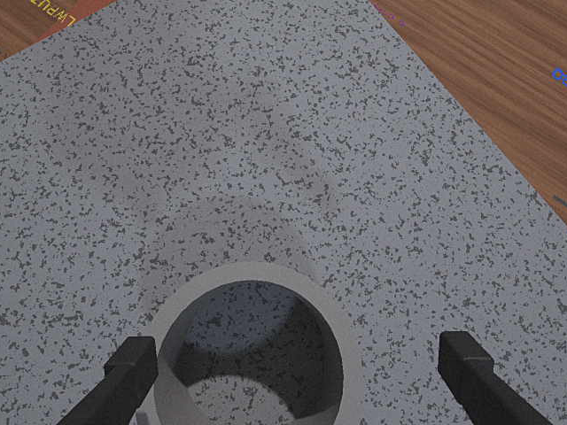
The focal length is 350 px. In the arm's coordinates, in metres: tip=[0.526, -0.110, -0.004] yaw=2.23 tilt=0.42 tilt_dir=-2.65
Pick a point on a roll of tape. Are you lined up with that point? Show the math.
Roll of tape: pixel (176, 323)
Going straight down, the gripper lands at: (285, 329)
Offset right in the image ≈ -0.049 m
Offset up in the image ≈ 0.007 m
Image right, in the arm's axes = (cos(yaw), sin(yaw)) = (cos(2.23), sin(2.23)) = (-0.612, 0.790)
Image up, in the arm's axes = (-sin(yaw), cos(yaw)) = (-0.790, -0.612)
Move = offset right × image right + offset up × image up = -0.049 × (-0.612, 0.790) + 0.007 × (-0.790, -0.612) = (0.024, -0.043) m
Goal = tip + move = (0.526, -0.110) + (0.024, -0.043) = (0.550, -0.153) m
Length of the move = √(0.024² + (-0.043)²) = 0.049 m
Lined up (within 0.02 m)? 0.049 ≥ 0.02, so no
